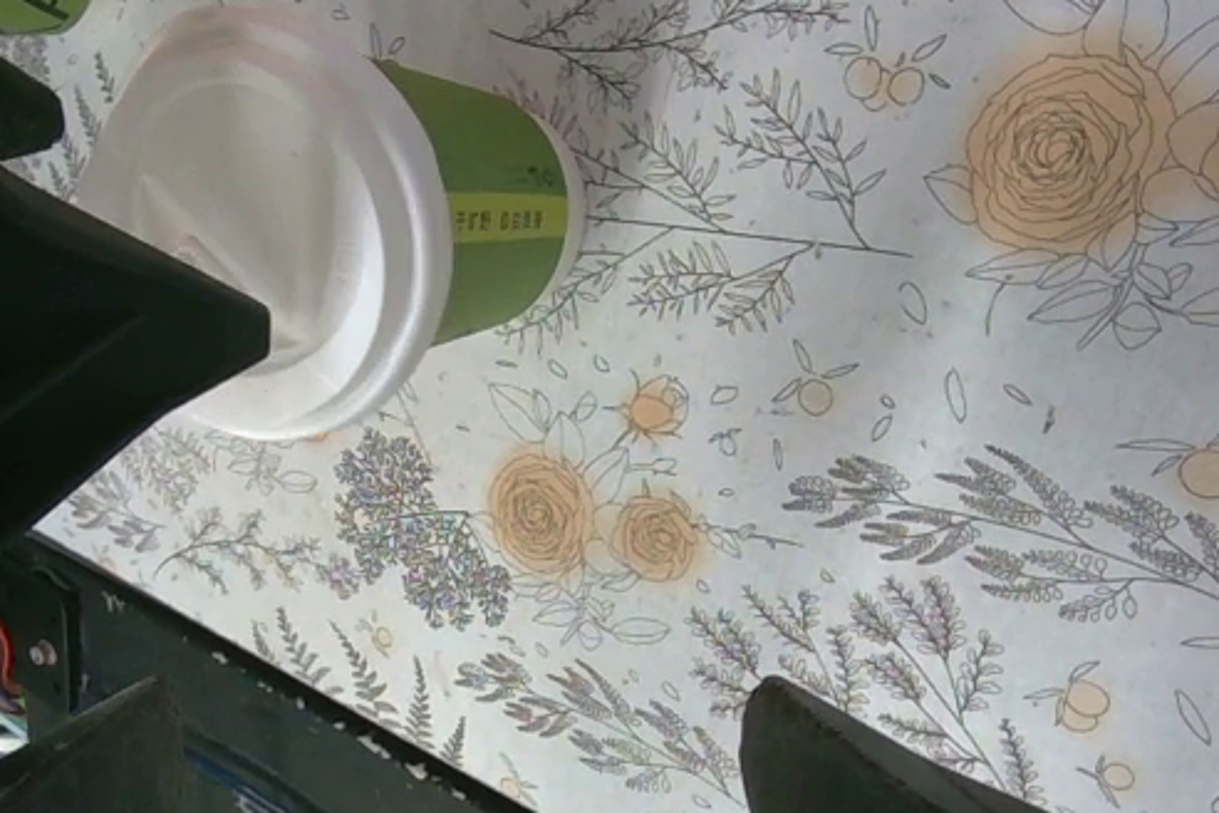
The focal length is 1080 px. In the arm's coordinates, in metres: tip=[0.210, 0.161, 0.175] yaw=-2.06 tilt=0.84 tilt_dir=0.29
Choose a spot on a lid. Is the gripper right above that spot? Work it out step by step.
Lid: pixel (261, 159)
Going straight down, the gripper lands at: (875, 471)
Error right in the image ≈ -0.093 m
Error up in the image ≈ 0.074 m
Image right, in the arm's axes = (cos(yaw), sin(yaw)) = (cos(-2.06), sin(-2.06)) = (-0.470, -0.883)
Image up, in the arm's axes = (-sin(yaw), cos(yaw)) = (0.883, -0.470)
Move = error right × image right + error up × image up = -0.093 × (-0.470, -0.883) + 0.074 × (0.883, -0.470) = (0.109, 0.047) m
Target = tip + move = (0.210, 0.161) + (0.109, 0.047) = (0.319, 0.208) m
Length of the move = √(0.109² + 0.047²) = 0.119 m
Lined up (within 0.02 m)? 0.119 ≥ 0.02, so no
